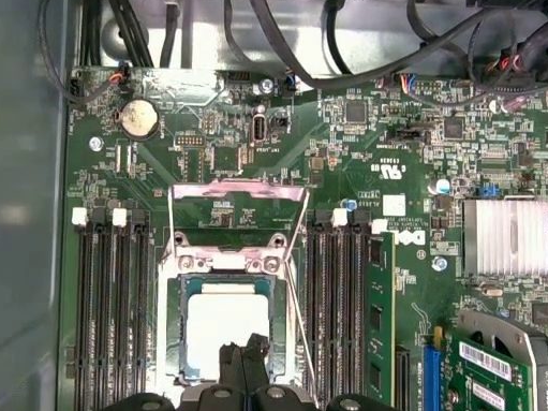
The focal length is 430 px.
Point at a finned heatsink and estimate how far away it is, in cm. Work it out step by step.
Pixel: (507, 233)
Edge pixels: (507, 200), (507, 275)
Span in pixels = 275 - 200 = 75 px
True span ≈ 4.2 cm
Distance from the camera = focal length * true span / span in pixels = 430 * 4.2 / 75 = 24.1 cm
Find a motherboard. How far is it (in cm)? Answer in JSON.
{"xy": [342, 225], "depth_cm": 22.8}
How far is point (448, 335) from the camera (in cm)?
22.1
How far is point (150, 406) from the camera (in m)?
0.101
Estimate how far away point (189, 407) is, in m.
0.105
